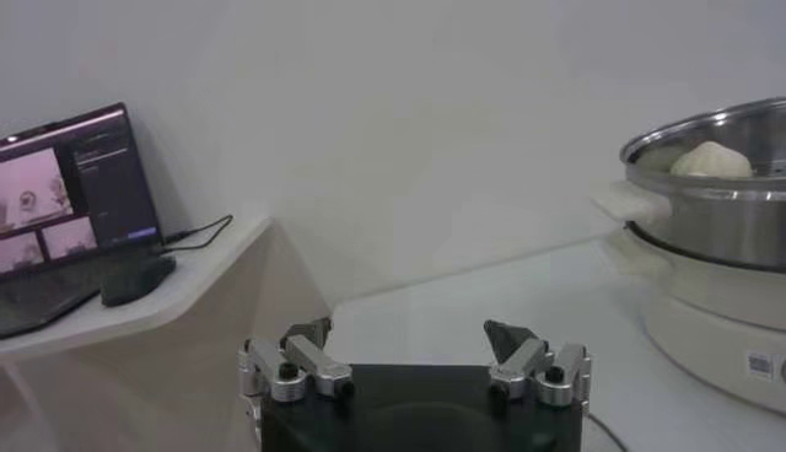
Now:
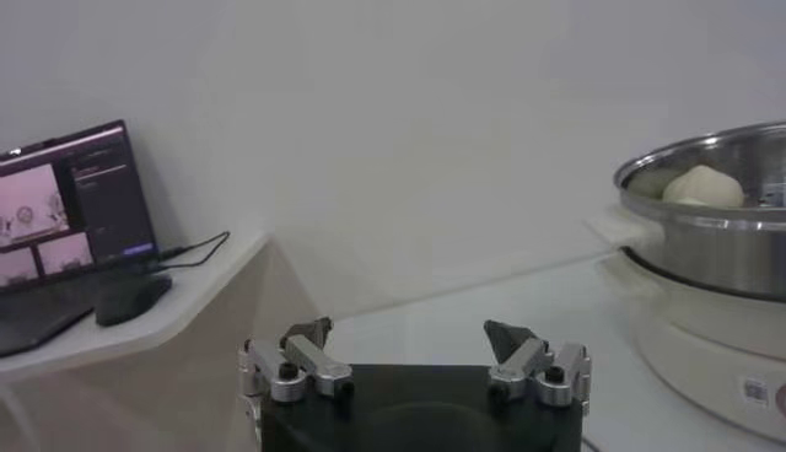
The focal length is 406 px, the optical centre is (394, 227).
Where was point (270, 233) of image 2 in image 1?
[273, 216]
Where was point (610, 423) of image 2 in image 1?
[615, 399]
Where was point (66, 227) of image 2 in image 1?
[71, 211]
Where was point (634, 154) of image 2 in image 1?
[640, 131]
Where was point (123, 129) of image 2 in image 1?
[124, 112]
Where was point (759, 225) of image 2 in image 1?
[768, 195]
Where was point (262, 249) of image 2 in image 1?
[265, 233]
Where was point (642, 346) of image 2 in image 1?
[647, 324]
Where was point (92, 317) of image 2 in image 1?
[98, 298]
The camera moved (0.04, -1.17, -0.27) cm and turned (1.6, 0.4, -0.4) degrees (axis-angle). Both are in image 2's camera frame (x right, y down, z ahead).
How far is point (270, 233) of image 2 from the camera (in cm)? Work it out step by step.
In image 1: (273, 216)
Lens distortion: small
With the camera's turn undone = (273, 216) rotated by (-1.6, -0.4, 0.4) degrees = (270, 226)
Disparity in y = 226 - 233 = -7 px, too small to triangulate
Depth by eye: about 74.4 cm
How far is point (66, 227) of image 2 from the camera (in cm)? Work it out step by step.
In image 1: (71, 211)
Lens distortion: small
With the camera's turn undone = (71, 211) rotated by (-1.6, -0.4, 0.4) degrees = (67, 220)
Disparity in y = 220 - 227 = -7 px, too small to triangulate
Depth by eye: about 69.8 cm
